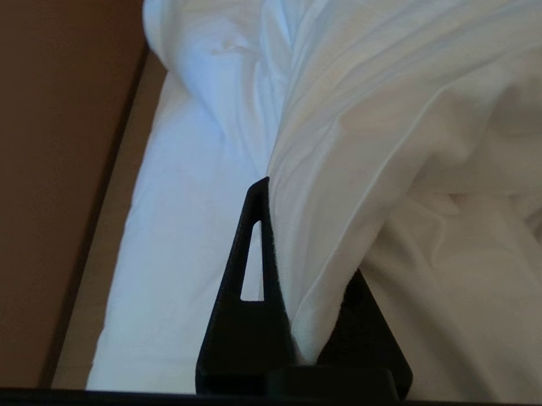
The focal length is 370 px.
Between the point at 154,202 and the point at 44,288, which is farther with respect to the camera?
the point at 44,288

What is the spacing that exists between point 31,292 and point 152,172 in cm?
84.9

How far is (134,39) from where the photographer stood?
1.991 m

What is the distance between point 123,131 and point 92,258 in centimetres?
67.3

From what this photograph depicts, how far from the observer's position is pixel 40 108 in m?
1.292

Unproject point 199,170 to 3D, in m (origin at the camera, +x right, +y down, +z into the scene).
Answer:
(-0.103, -0.047, 0.518)

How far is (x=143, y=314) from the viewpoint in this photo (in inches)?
16.43

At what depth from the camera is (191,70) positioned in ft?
1.982

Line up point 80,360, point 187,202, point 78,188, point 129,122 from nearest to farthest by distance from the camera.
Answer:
point 187,202 < point 80,360 < point 78,188 < point 129,122

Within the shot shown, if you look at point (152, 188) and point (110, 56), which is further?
point (110, 56)

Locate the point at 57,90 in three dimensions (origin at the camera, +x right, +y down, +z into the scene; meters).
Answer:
(-0.839, -0.443, 1.392)

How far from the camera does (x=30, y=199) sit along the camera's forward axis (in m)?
1.174

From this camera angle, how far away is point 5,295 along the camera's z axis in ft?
3.364

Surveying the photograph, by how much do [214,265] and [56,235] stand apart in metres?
1.077

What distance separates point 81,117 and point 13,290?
0.754 metres

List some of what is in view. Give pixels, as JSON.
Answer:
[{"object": "duvet cloth", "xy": [395, 113]}]

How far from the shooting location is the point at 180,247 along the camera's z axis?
451 millimetres

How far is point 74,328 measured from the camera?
117.8cm
